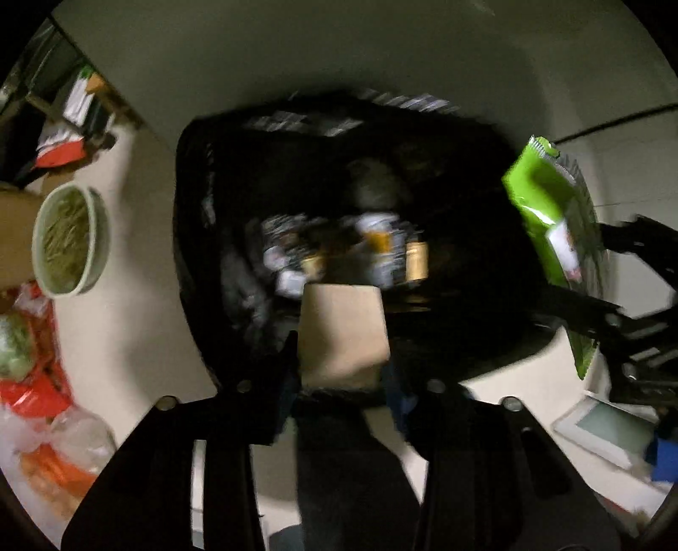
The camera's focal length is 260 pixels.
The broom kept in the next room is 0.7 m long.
Please determine how far apart the tan wooden block located at (343, 329) and the black trash bag located at (202, 221) are. A rough figure will do. Spell it out.
Five inches
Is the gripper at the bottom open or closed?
Its jaws are partly open, on either side of a tan object.
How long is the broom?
0.7 m
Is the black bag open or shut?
Wide open
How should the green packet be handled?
Grip it gently so the thin, shiny wrapper doesn't get crushed or torn.
